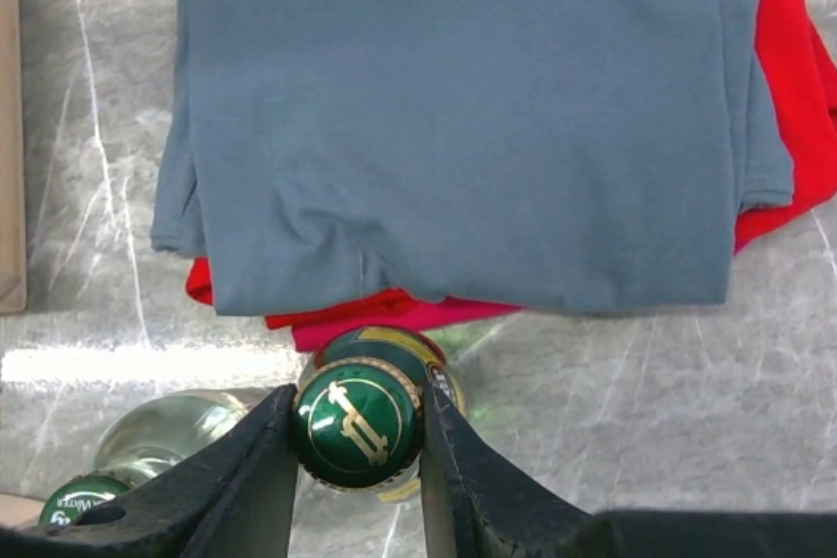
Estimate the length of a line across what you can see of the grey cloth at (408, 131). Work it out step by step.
True size ≈ 27.1 cm
Endpoints: (172, 131), (777, 131)
Size in the image = 777 - 172 = 605 px
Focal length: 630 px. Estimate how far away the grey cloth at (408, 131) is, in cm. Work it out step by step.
Distance = focal length * true size / size in the image = 630 * 27.1 / 605 = 28.2 cm
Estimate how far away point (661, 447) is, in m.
0.302
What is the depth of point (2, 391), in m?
0.320
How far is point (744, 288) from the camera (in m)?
0.307
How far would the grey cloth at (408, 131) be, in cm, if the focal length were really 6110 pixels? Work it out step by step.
Distance = focal length * true size / size in the image = 6110 * 27.1 / 605 = 273.7 cm
